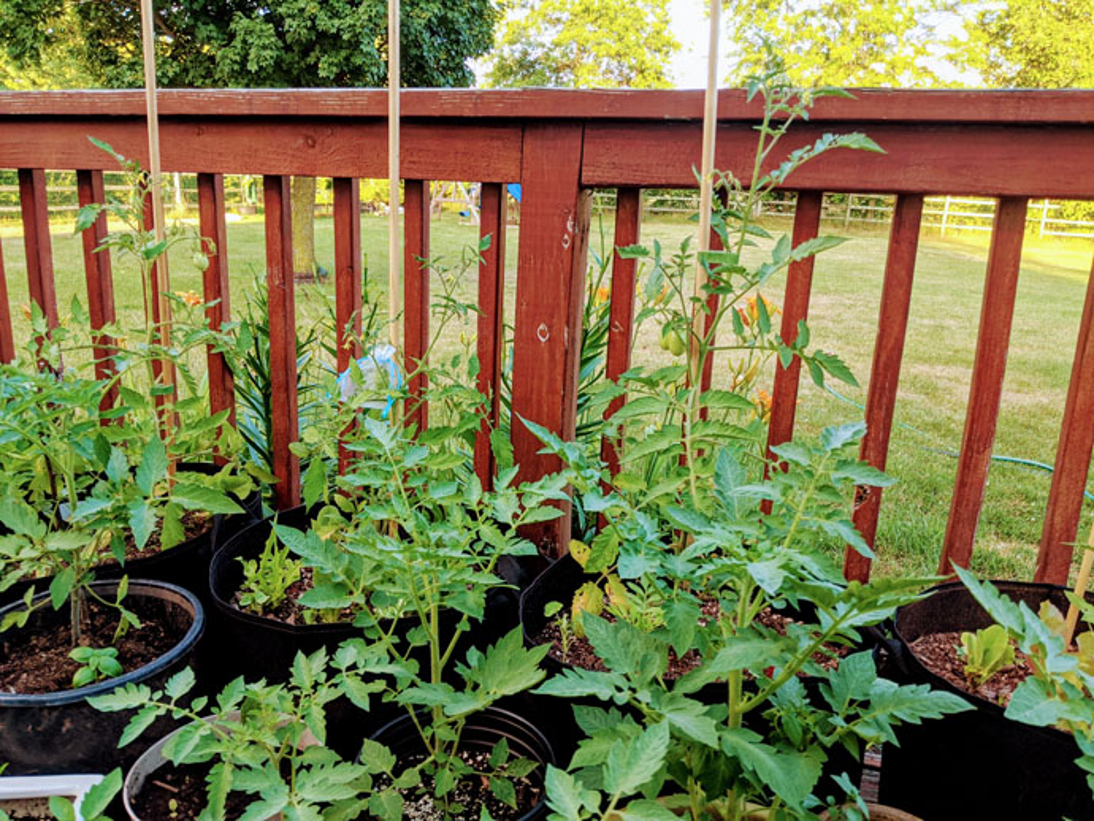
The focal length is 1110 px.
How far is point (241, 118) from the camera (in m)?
1.767
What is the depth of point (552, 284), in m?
1.655
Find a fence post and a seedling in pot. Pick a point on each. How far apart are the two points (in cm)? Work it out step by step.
Fence post: pixel (547, 303), depth ≈ 166.5 cm
Seedling in pot: pixel (268, 577), depth ≈ 156.8 cm
Offset in the image plane ≈ 56.0 cm
Depth offset = 166.5 - 156.8 = 9.7 cm
Total distance = sqrt(offset in the image plane^2 + depth offset^2) = sqrt(56.0^2 + 9.7^2) = 56.8 cm
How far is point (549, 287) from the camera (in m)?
1.658
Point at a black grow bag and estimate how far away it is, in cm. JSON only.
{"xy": [562, 709], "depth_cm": 137.6}
